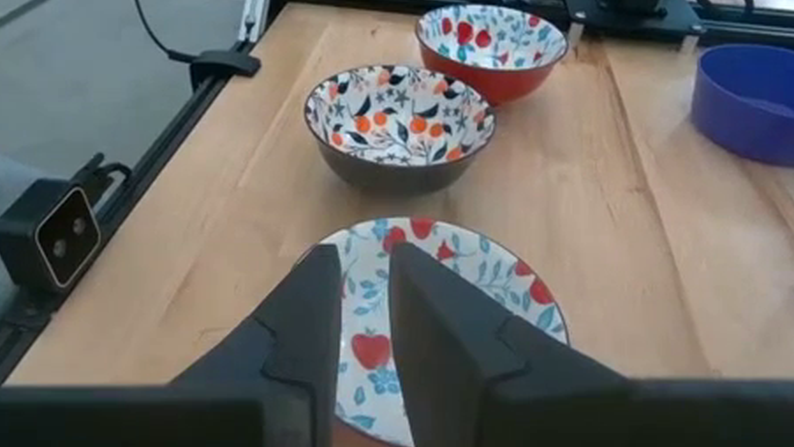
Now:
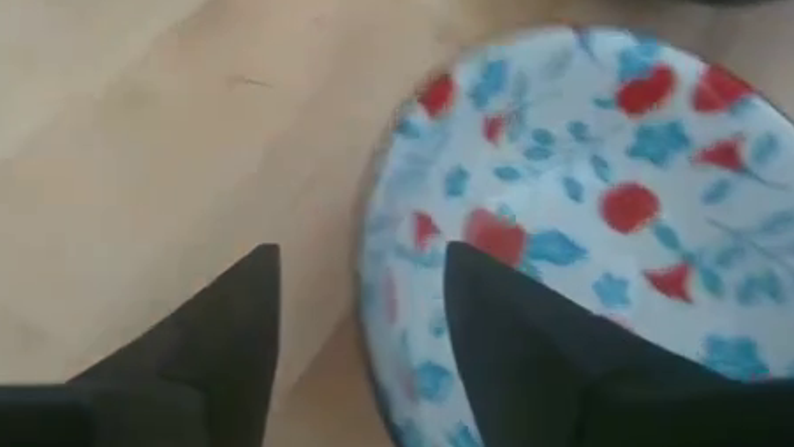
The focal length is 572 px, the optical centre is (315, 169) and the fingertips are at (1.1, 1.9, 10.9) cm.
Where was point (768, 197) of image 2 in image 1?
[471, 260]
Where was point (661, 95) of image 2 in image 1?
[398, 239]
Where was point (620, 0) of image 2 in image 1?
[393, 207]
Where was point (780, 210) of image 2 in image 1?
[478, 263]
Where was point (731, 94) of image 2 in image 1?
[429, 226]
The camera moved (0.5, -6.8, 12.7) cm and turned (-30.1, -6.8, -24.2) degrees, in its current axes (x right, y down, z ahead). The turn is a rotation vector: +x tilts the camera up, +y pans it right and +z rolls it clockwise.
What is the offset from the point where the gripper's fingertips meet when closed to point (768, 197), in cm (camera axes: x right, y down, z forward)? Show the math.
Same point in image 1: (471, 260)
Lens distortion: small
Corrected for the turn = (471, 260) rotated by (30.1, 6.8, 24.2) degrees = (562, 34)
Parallax in x = 562 - 768 = -206 px
Pixels from centre = 562 - 315 = 247 px
Depth = (focal length * move right - pixels from centre * move ahead) / parallax = (572 * 0.5 - 247 * 12.7) / (-206) = (286 - 3136.9) / (-206) = -2850.9 / (-206) = 13.8 cm
Right of the camera ≈ 11.1 cm
Down from the camera ≈ 0.7 cm
Offset = (right, down, depth) - fingertips = (11.1, 0.7, 13.8) - (1.1, 1.9, 10.9) = (10.0, -1.2, 2.9) cm
Between the fingers? no
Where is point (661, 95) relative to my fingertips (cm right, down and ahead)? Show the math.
Same point in image 1: (398, 239)
Lens distortion: small
Corrected for the turn = (398, 239) rotated by (30.1, 6.8, 24.2) degrees = (503, -20)
Parallax in x = 503 - 661 = -158 px
Pixels from centre = 503 - 315 = 188 px
Depth = (focal length * move right - pixels from centre * move ahead) / parallax = (572 * 0.5 - 188 * 12.7) / (-158) = (286 - 2387.6) / (-158) = -2101.6 / (-158) = 13.3 cm
Right of the camera = (x - centre x) * depth / focal length = (661 - 315) * 13.3 / 572 = 8.0 cm
Down from the camera = (y - centre y) * depth / focal length = (95 - 169) * 13.3 / 572 = -1.7 cm
Offset = (right, down, depth) - fingertips = (8.0, -1.7, 13.3) - (1.1, 1.9, 10.9) = (6.9, -3.6, 2.4) cm
Between the fingers? no
